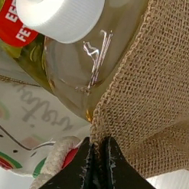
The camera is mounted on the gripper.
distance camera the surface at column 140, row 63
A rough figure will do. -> Roughly 11 centimeters from the viewpoint.
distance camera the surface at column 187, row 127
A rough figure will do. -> Roughly 18 centimeters from the viewpoint.
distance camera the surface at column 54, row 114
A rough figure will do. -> Roughly 24 centimeters from the viewpoint.
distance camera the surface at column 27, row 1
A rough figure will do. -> Roughly 10 centimeters from the viewpoint.
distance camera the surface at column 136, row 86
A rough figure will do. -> Roughly 12 centimeters from the viewpoint.
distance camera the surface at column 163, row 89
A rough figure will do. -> Roughly 13 centimeters from the viewpoint.
